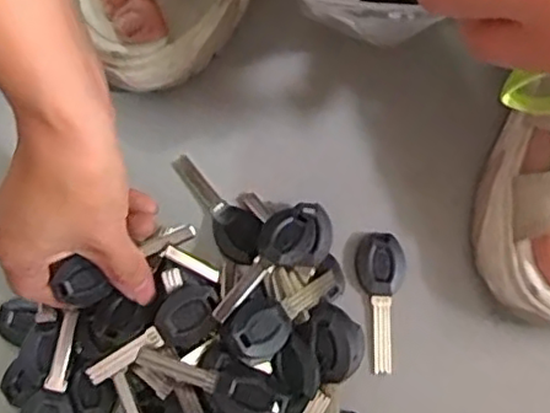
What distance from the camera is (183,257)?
1.175 ft

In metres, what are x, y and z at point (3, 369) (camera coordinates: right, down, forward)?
(-0.143, 0.086, 0.359)

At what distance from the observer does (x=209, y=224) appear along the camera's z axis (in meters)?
0.387

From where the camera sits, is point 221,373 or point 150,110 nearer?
point 221,373

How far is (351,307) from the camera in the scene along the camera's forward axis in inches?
14.77

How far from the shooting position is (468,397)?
0.370 m

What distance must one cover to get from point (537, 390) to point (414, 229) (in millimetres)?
105

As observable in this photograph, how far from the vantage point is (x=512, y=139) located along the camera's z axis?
38.4 cm

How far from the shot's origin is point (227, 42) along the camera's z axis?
16.34 inches

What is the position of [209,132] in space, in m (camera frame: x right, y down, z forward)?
(-0.038, -0.043, 0.402)

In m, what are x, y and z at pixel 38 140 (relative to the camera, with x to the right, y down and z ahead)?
(-0.095, -0.026, 0.274)

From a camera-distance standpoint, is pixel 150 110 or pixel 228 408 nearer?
pixel 228 408

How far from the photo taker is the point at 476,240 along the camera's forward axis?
1.244 feet

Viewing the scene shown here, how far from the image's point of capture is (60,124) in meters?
0.268

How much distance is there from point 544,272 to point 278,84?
0.179 meters

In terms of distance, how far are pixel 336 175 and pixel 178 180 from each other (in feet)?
0.296

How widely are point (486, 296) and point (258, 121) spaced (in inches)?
6.29

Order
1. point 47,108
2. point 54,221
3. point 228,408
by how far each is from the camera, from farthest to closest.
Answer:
point 228,408, point 54,221, point 47,108

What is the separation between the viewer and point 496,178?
37.9 centimetres

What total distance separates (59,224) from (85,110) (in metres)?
0.054

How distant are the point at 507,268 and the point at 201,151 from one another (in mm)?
176

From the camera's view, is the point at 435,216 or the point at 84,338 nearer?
the point at 84,338

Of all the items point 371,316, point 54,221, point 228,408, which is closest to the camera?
point 54,221
